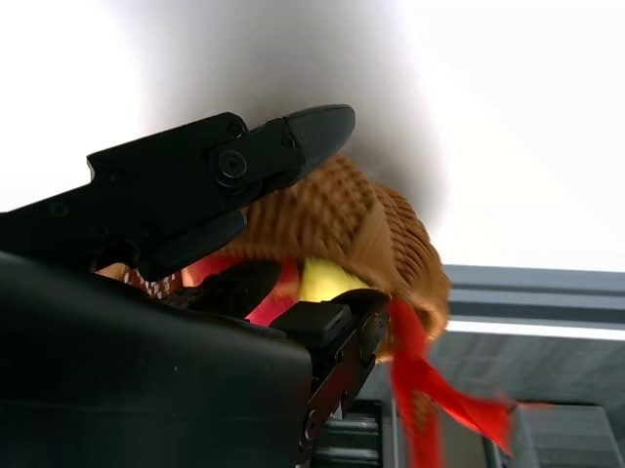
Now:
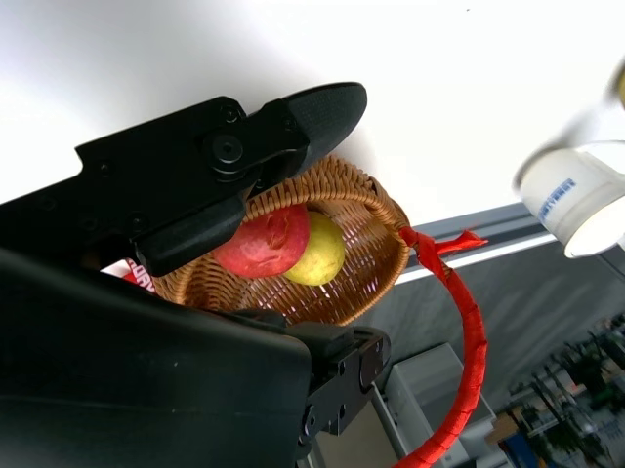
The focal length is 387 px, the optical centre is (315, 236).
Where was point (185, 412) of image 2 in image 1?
on the gripper
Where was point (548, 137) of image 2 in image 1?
out of view
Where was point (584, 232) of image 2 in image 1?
out of view
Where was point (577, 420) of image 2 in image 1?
out of view
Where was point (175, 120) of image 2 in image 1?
on the gripper
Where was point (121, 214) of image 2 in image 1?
on the gripper
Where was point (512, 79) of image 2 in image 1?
out of view
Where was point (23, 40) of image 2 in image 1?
out of view
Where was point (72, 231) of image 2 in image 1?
on the gripper
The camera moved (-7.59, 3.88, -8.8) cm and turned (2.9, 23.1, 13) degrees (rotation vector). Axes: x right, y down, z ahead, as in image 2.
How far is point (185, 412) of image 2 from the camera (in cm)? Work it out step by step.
Match in image 1: it moves with the camera, so can't triangulate
Depth by eye ≈ 6.7 cm
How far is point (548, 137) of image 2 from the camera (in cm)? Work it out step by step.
Match in image 1: out of view, so can't triangulate
Depth by eye ≈ 42.8 cm
